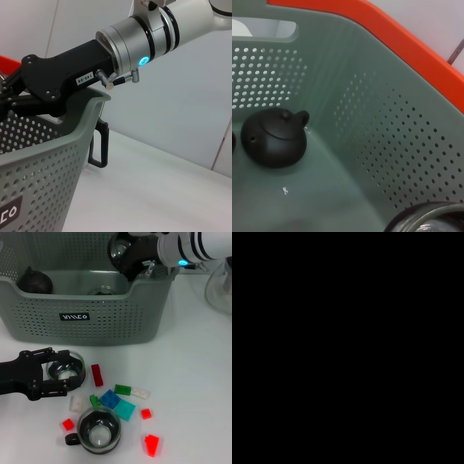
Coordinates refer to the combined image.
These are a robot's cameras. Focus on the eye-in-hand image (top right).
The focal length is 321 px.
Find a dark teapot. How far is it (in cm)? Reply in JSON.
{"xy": [275, 139], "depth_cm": 35.8}
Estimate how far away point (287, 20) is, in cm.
33.8
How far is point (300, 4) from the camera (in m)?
0.333
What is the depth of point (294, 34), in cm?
36.0
